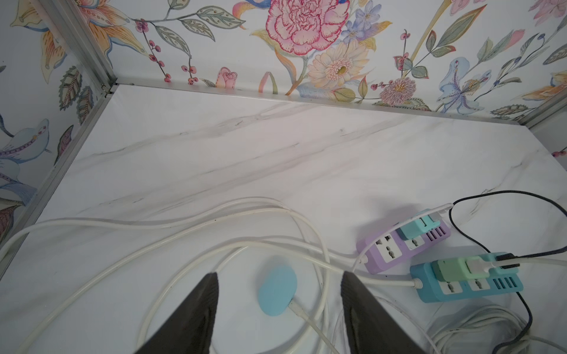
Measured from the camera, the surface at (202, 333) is 8 centimetres away.
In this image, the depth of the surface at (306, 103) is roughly 49 centimetres.
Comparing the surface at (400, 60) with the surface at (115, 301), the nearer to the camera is the surface at (115, 301).
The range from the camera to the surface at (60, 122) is 39 centimetres.
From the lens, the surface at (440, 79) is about 51 centimetres away.
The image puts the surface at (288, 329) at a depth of 26 centimetres.
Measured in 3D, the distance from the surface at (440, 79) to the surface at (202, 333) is 68 centimetres.
